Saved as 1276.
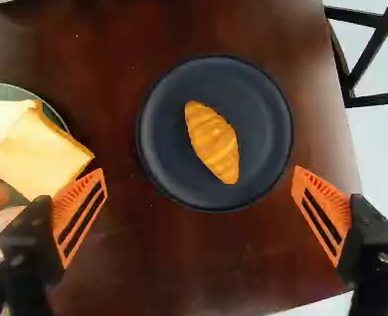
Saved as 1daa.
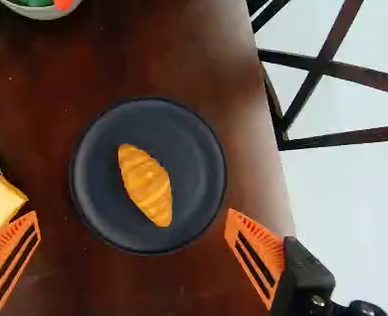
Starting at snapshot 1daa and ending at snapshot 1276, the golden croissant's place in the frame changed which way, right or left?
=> right
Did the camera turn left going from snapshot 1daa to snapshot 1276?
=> yes
